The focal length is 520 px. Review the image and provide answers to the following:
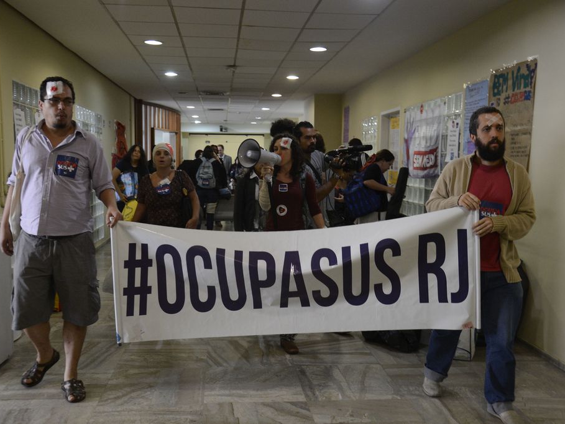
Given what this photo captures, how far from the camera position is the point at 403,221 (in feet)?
8.54

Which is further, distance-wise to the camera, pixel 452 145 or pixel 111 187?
pixel 452 145

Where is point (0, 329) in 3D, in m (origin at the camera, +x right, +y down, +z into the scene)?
(-1.63, 0.68, 2.98)

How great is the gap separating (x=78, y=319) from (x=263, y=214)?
1.31m

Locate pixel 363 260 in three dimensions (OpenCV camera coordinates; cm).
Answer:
(41, 24, 261)

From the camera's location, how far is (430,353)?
2.74 metres

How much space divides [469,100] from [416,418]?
10.2 feet

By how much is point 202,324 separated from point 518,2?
3.34 m

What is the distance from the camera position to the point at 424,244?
8.49ft

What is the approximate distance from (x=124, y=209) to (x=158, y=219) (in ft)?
3.66

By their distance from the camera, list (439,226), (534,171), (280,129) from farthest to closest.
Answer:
(280,129)
(534,171)
(439,226)

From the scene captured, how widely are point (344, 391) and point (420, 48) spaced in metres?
4.41

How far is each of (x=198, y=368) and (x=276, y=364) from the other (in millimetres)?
470

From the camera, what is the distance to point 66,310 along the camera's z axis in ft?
8.61

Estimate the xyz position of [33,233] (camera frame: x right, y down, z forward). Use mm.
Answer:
(-1211, 105, 2502)

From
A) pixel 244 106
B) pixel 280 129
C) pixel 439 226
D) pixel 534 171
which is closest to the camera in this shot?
pixel 439 226

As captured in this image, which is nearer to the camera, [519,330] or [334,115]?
[519,330]

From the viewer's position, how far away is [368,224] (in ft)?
8.62

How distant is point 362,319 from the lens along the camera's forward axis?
262 centimetres

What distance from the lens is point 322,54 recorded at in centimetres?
630

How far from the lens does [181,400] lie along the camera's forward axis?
2649 mm

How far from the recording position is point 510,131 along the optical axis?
3.90 meters

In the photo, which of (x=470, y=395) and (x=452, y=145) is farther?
(x=452, y=145)
